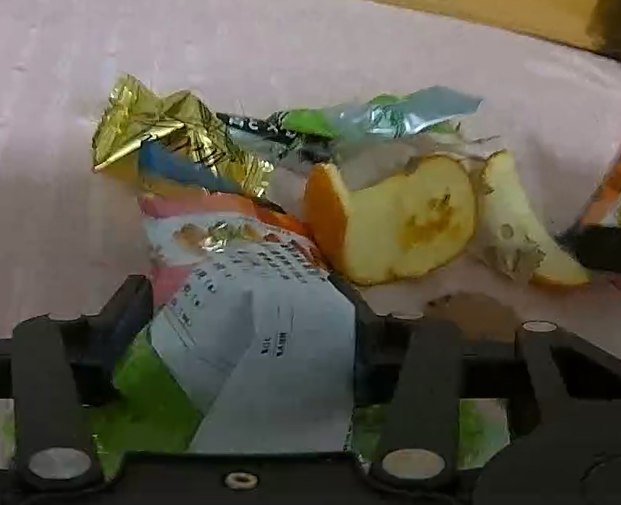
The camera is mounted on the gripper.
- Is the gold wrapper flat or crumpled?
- The gold wrapper is crumpled.
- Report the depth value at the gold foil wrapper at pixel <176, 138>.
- Looks like 8.1 inches.
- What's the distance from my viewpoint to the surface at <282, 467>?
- 2.6 inches, roughly.
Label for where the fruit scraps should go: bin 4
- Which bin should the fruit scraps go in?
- Bin 4
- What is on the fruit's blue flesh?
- The fruit's flesh is pale yellow, not blue, and it has brown patches on it.
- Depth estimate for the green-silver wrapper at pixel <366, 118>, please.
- It's 9.9 inches away.
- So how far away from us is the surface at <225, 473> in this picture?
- It's roughly 2.6 inches from the lens.
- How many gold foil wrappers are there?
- One
